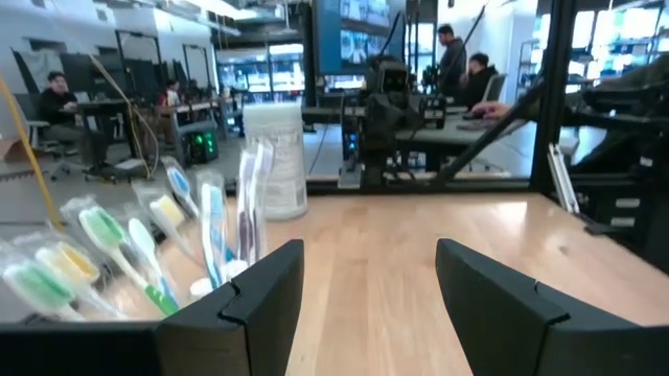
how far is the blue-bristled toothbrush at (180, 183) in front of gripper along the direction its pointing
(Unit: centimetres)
20.6 centimetres

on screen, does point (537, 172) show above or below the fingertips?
above

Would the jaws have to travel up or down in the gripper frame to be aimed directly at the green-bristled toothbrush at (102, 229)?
down

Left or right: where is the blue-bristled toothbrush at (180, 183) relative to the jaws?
left

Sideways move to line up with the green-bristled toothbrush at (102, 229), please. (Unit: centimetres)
16.8 centimetres to the left

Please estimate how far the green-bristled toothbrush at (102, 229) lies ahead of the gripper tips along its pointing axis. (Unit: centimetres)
10.6 centimetres

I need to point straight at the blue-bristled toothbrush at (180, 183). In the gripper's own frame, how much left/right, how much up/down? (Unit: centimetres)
16.0 centimetres to the left, 4.7 centimetres down

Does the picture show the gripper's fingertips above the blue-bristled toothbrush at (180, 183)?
no

